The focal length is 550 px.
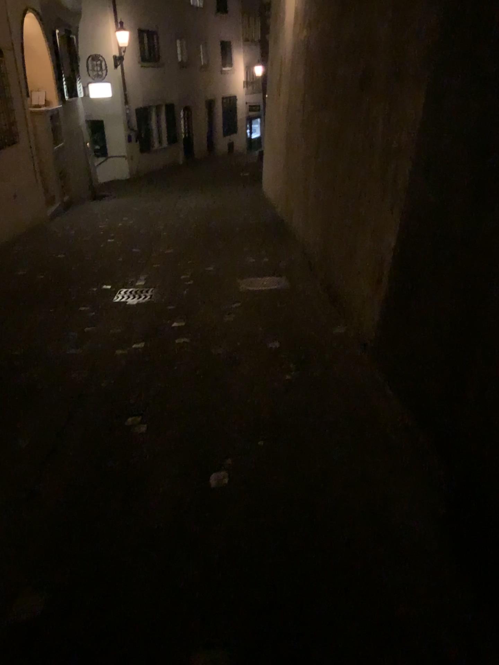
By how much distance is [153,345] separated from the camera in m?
3.93

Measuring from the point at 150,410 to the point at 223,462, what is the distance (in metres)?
0.70

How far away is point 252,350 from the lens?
3.72 meters

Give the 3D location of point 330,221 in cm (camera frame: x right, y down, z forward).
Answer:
(69, -89, 468)

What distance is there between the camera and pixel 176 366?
355 centimetres

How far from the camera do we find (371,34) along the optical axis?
3279 millimetres

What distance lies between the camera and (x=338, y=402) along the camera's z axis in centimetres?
292

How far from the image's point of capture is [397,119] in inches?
110

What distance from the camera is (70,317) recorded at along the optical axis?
460 cm

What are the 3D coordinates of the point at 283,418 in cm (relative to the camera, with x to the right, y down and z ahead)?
(18, 47, 280)

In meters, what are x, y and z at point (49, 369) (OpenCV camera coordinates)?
(-1.30, 0.28, 3.59)

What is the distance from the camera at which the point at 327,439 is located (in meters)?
2.58

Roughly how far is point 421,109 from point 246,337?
205 cm

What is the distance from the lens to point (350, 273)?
394 centimetres
